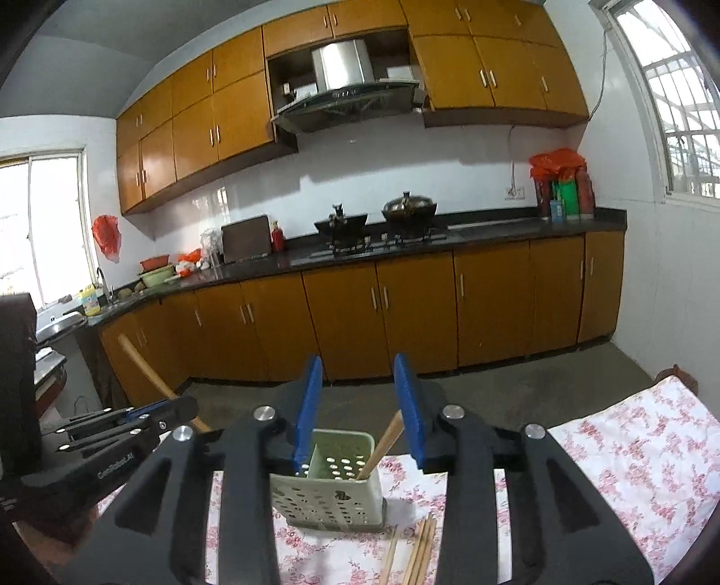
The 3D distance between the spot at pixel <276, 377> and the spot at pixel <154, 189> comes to 1.67 m.
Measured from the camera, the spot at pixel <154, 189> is 1.57 m away.
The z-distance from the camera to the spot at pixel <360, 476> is 0.20 m.
